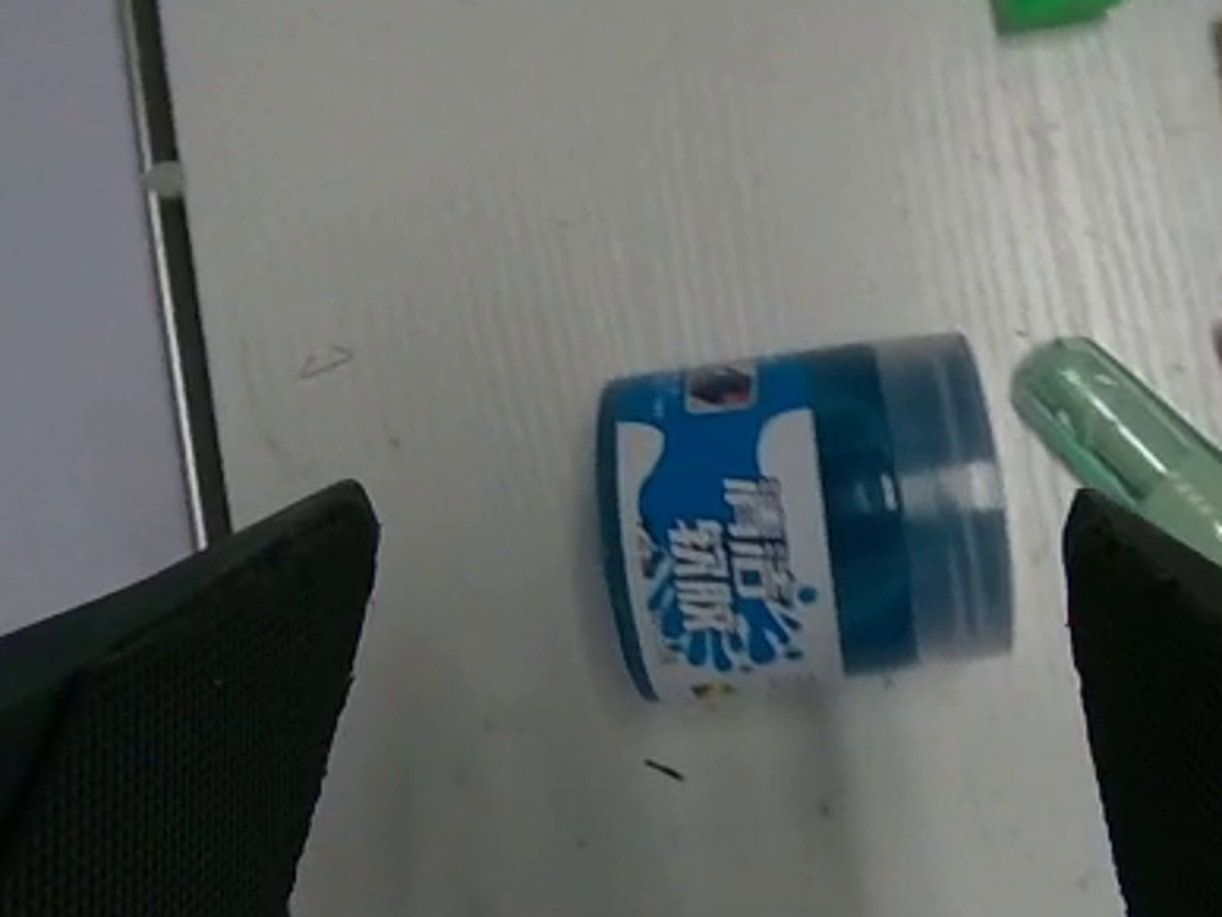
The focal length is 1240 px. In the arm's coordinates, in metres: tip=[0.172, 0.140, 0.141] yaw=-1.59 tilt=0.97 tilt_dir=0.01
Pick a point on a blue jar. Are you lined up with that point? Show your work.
Blue jar: at (804, 502)
Going straight down, the gripper lands at: (744, 508)
Error right in the image ~ 0.011 m
Error up in the image ~ 0.001 m
Image right, in the arm's axes = (cos(yaw), sin(yaw)) = (cos(-1.59), sin(-1.59)) = (-0.019, -1.000)
Image up, in the arm's axes = (-sin(yaw), cos(yaw)) = (1.000, -0.019)
Move = error right * image right + error up * image up = 0.011 * (-0.019, -1.000) + 0.001 * (1.000, -0.019) = (0.001, -0.011) m
Goal = tip + move = (0.172, 0.140) + (0.001, -0.011) = (0.173, 0.129) m
Distance to move = sqrt(0.001**2 + (-0.011)**2) = 0.011 m
Lined up (within 0.02 m)? 0.011 < 0.02, so yes
